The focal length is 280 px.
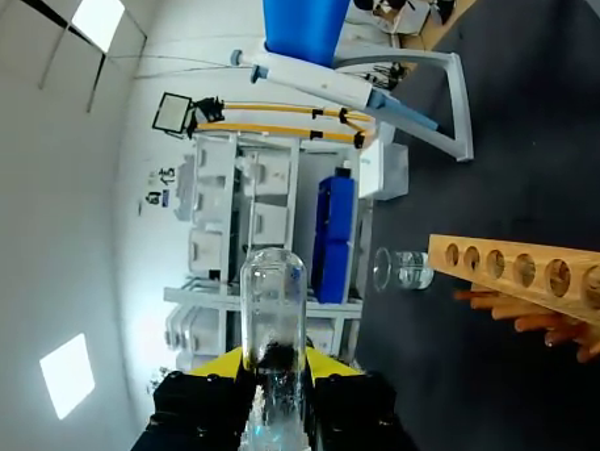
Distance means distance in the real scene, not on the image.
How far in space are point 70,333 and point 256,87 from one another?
107.07 inches

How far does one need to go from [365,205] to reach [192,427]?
2.116m

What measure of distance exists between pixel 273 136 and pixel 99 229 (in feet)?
5.837

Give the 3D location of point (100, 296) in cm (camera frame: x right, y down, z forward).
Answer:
(-187.2, 63.7, 205.4)

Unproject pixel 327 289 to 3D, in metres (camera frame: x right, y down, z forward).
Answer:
(0.188, 0.428, 1.821)

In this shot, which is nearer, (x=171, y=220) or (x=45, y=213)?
(x=45, y=213)

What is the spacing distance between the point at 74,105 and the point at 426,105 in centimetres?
232.7

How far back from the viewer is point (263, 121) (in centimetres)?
227.9

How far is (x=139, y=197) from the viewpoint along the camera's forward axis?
2.289 meters

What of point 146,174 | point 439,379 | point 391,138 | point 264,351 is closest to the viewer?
point 264,351

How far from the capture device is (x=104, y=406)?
1.844 m

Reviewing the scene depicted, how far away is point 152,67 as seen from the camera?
7.393ft

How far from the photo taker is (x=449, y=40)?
315 mm

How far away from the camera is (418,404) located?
347mm

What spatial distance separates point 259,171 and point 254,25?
1.841m

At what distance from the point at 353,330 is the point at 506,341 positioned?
6.575 feet

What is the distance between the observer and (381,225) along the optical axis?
652 mm

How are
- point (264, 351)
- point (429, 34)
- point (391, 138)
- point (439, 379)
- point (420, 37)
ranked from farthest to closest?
point (420, 37)
point (429, 34)
point (391, 138)
point (439, 379)
point (264, 351)

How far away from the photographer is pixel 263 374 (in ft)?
0.347

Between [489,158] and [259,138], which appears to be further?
[259,138]

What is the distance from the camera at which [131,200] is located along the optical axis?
2.285 m

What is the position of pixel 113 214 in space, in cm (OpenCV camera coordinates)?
(-181.3, -14.0, 227.5)

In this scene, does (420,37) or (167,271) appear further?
(167,271)
